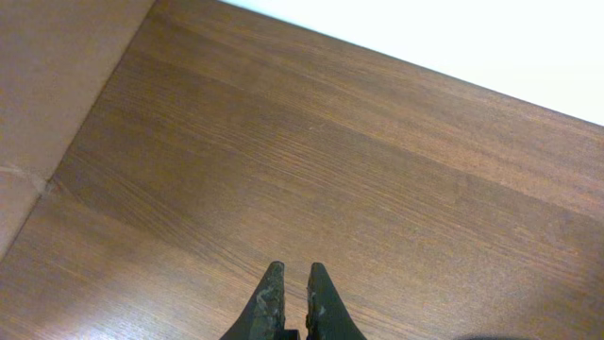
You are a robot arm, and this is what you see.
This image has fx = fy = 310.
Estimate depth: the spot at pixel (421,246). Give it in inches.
17.7 in
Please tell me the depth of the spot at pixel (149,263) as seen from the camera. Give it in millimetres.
467 mm
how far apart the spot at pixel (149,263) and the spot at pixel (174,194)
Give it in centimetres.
11.0 cm
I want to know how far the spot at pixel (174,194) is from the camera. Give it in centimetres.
49.0 cm
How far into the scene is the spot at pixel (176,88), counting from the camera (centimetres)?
53.5 cm
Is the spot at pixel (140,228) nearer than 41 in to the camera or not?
Yes
